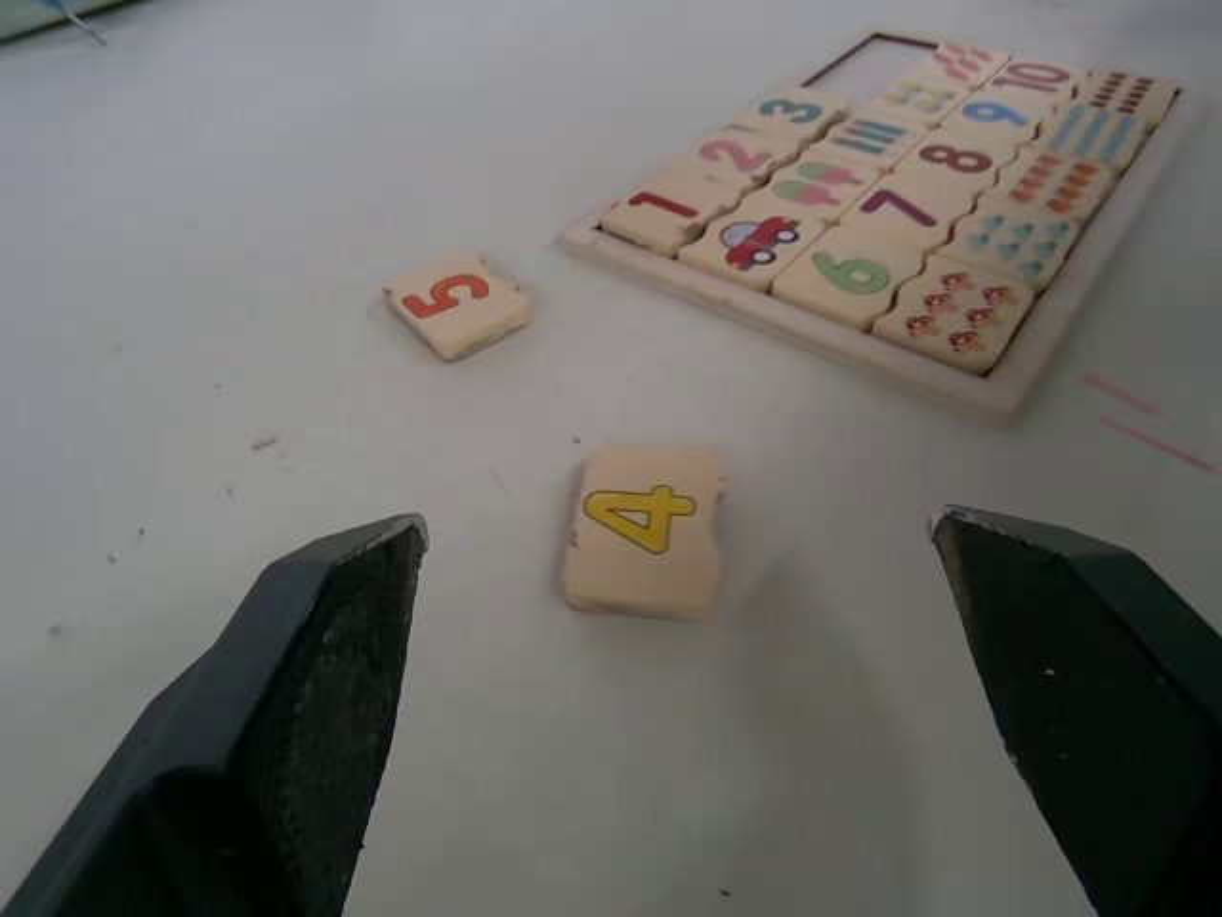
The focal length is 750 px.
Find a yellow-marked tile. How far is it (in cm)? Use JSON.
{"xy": [455, 304], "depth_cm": 19.0}
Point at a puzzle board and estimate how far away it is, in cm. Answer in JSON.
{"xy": [999, 170], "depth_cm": 22.0}
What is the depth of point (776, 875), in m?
0.103
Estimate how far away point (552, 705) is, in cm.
12.2
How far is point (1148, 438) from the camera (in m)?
0.155
